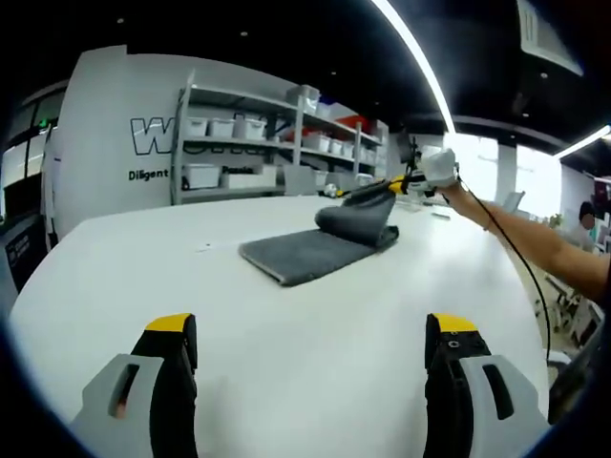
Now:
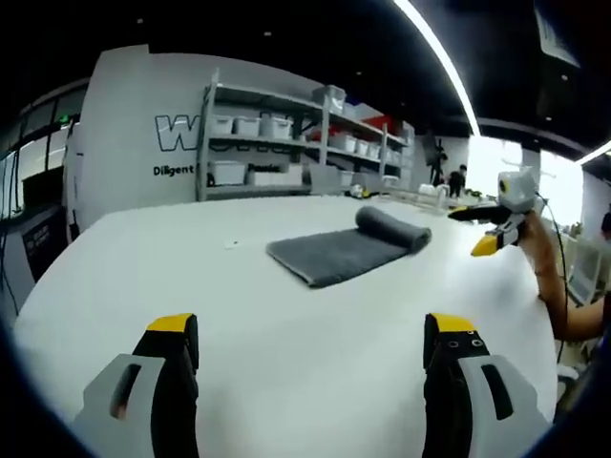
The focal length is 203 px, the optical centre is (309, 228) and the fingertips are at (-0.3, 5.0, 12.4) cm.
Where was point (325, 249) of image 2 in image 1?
[296, 248]
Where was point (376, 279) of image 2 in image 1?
[348, 276]
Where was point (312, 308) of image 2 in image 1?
[288, 307]
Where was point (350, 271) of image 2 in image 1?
[322, 269]
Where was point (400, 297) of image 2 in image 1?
[371, 293]
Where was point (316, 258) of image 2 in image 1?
[288, 257]
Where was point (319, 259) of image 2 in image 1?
[290, 258]
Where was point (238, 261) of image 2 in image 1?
[211, 263]
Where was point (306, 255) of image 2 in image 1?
[278, 255]
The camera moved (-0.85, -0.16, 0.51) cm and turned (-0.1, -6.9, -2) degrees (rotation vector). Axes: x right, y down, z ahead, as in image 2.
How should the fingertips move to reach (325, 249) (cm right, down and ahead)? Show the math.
Match in image 1: (296, 248)
Lens distortion: small
Corrected for the turn = (296, 248) rotated by (0.1, 6.9, 2) degrees = (320, 248)
Parallax in x = 320 - 325 = -5 px, too small to triangulate
Depth by eye ≈ 37.6 cm
Right of the camera = (x - centre x) * depth / focal length = (325 - 309) * 37.6 / 203 = 3.0 cm
Down from the camera = (y - centre y) * depth / focal length = (249 - 228) * 37.6 / 203 = 3.9 cm
Offset = (right, down, depth) - fingertips = (3.0, 3.9, 37.6) - (-0.3, 5.0, 12.4) = (3.3, -1.1, 25.2) cm
Between the fingers? no
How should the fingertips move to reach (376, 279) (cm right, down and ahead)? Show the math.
Match in image 1: (348, 276)
Lens distortion: small
Corrected for the turn = (348, 276) rotated by (0.1, 6.9, 2) degrees = (372, 279)
Parallax in x = 372 - 376 = -4 px, too small to triangulate
Depth by eye ≈ 30.0 cm
Right of the camera ≈ 10.5 cm
Down from the camera ≈ 7.9 cm
Offset = (right, down, depth) - fingertips = (10.5, 7.9, 30.0) - (-0.3, 5.0, 12.4) = (10.8, 2.9, 17.6) cm
Between the fingers? no
